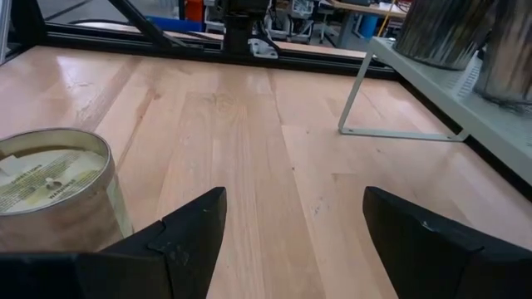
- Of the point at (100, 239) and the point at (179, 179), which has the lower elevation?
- the point at (179, 179)
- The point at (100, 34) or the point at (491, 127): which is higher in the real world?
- the point at (491, 127)
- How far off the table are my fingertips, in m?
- 0.130 m
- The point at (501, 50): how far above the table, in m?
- 0.172 m
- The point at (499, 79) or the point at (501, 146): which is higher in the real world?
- the point at (499, 79)
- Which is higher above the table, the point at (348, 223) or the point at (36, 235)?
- the point at (36, 235)
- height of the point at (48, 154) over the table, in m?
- 0.073 m
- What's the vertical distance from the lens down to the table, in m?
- 0.210 m
